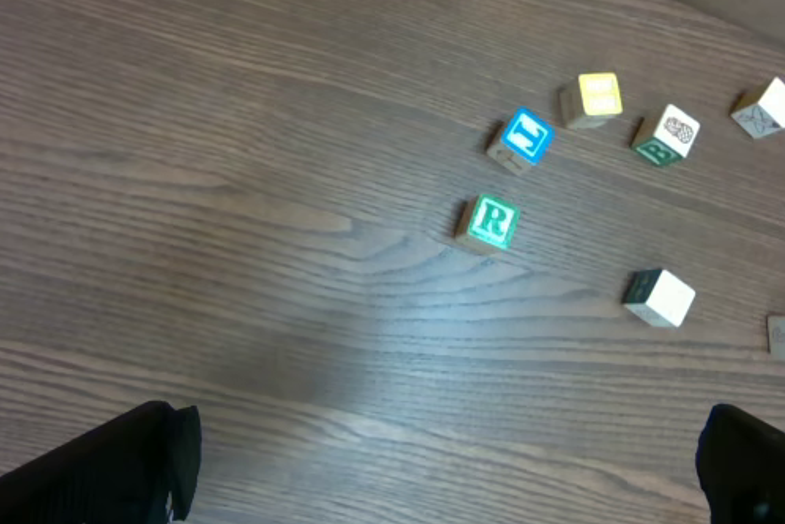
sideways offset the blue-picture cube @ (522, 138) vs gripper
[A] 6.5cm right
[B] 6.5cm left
A
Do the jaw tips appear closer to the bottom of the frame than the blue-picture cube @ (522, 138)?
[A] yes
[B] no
A
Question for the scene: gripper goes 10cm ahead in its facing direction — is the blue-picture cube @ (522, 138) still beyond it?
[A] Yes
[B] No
A
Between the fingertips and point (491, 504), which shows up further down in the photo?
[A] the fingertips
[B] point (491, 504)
B
